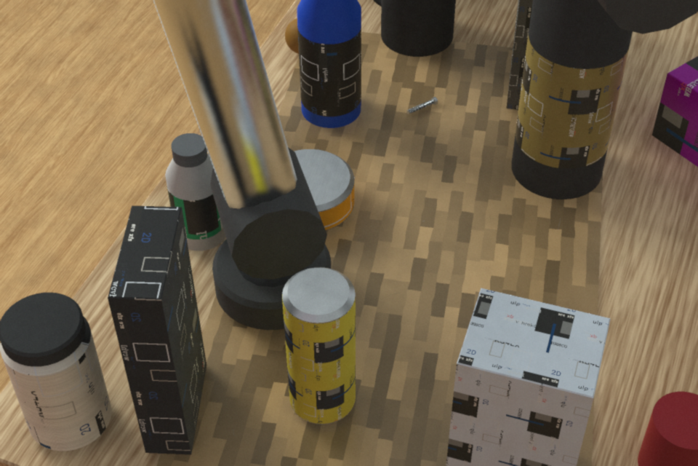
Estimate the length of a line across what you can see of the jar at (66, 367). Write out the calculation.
Actual size ≈ 6.4 cm
Edges: (12, 384), (98, 358)
Size in pixels = √((98 - 12)² + (384 - 358)²) = 90 px
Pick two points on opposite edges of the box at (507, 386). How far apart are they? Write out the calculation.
Actual size ≈ 8.9 cm
Edges: (455, 375), (591, 404)
Size in pixels = √((591 - 455)² + (404 - 375)²) = 139 px
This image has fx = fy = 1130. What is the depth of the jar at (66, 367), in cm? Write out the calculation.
Depth = focal length × actual size / size in pixels = 1130 × 6.4 / 90 = 80.4 cm
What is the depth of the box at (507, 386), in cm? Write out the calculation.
Depth = focal length × actual size / size in pixels = 1130 × 8.9 / 139 = 72.4 cm
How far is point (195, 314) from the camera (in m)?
0.875
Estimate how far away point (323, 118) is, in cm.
113.5
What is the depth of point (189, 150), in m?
0.962
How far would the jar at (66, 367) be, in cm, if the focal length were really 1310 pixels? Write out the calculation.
Depth = focal length × actual size / size in pixels = 1310 × 6.4 / 90 = 93.2 cm
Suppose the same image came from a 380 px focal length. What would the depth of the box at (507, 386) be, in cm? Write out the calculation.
Depth = focal length × actual size / size in pixels = 380 × 8.9 / 139 = 24.3 cm
